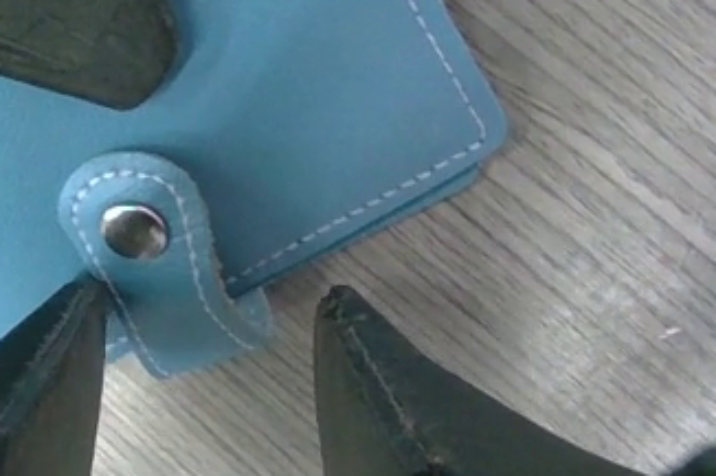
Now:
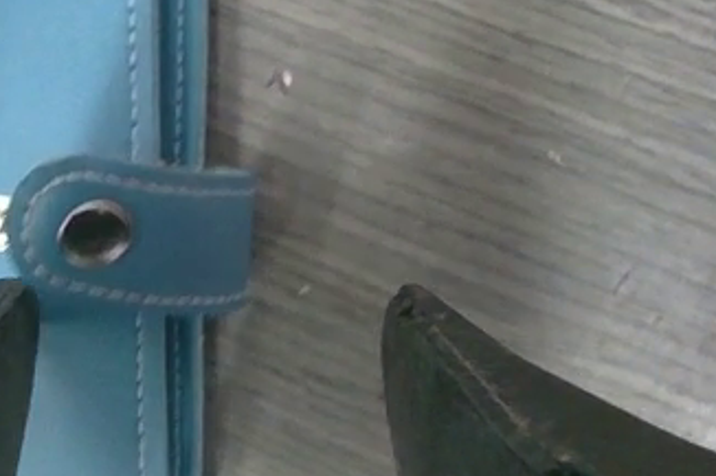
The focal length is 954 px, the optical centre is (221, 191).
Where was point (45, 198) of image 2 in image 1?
moved
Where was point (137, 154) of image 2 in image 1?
moved
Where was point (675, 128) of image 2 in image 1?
out of view
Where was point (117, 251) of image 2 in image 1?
moved
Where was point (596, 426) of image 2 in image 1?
on the gripper
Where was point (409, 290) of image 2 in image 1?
on the gripper
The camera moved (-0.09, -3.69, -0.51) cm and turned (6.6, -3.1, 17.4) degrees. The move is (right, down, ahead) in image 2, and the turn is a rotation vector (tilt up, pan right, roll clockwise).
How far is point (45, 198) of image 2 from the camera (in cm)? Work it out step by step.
In image 1: it moved, so can't triangulate
Depth ~ 12.2 cm
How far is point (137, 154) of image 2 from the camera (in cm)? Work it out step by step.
In image 1: it moved, so can't triangulate
Depth ~ 14.6 cm
